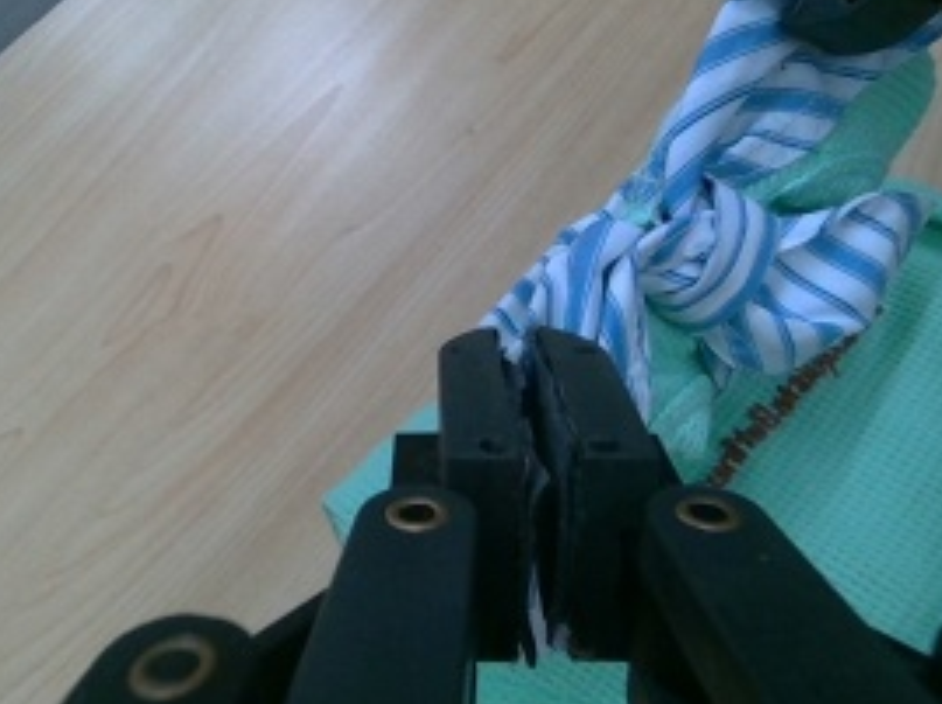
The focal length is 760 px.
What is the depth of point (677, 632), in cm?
6.4
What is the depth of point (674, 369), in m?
0.138
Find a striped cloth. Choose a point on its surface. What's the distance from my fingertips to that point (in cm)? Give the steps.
Where the fingertips would meet: pixel (503, 401), depth ≈ 11.4 cm
Striped cloth: pixel (765, 281), depth ≈ 13.5 cm
Ahead = object depth − fingertip depth = 13.5 − 11.4 = 2.1 cm
Right of the fingertips ≈ 4.8 cm
Down from the fingertips ≈ -2.0 cm
Total distance = √(ahead² + right² + down²) = √(2.1² + 4.8² + (-2.0)²) = 5.6 cm
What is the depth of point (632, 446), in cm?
7.6
